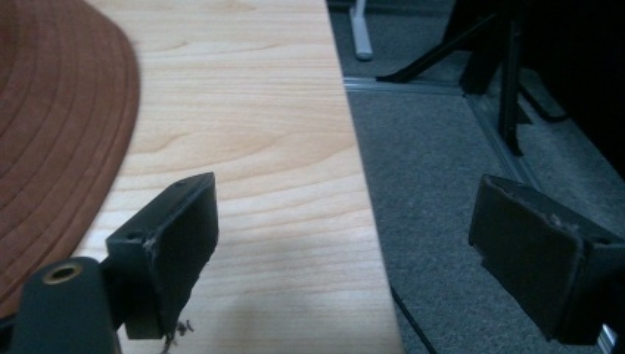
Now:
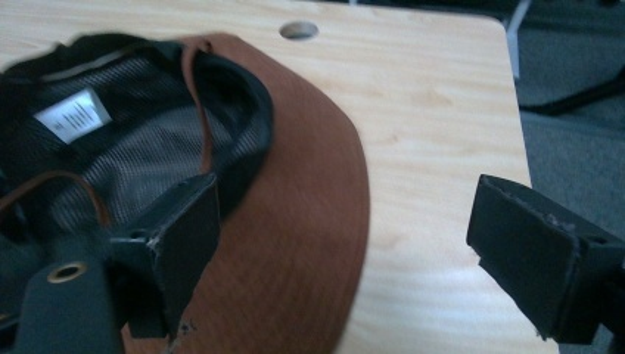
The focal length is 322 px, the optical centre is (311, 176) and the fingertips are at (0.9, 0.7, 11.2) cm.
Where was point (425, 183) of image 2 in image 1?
[217, 79]
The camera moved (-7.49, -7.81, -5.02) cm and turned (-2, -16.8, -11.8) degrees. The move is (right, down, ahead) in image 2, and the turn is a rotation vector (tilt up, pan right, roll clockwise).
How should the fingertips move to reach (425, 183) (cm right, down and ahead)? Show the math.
In image 1: (217, 79)
Lens distortion: small
Without the rotation = (217, 79) rotated by (2, 16.8, 11.8) degrees = (335, 63)
Shift in y = 63 − 183 = -120 px
Pixels from centre = 63 − 176 = -113 px
Depth = (focal length × move down − pixels from centre × move ahead) / shift = (322 × (-7.81) − (-113) × (-5.02)) / (-120) = (-2514.82 − 567.26) / (-120) = -3082.08 / (-120) = 25.7 cm
Right of the camera = (x − centre x) × depth / focal length = (425 − 311) × 25.7 / 322 = 9.1 cm
Down from the camera = (y − centre y) × depth / focal length = (183 − 176) × 25.7 / 322 = 0.6 cm
Offset = (right, down, depth) − fingertips = (9.1, 0.6, 25.7) − (0.9, 0.7, 11.2) = (8.2, -0.1, 14.5) cm
If I closed now, would that point be between the fingertips? no
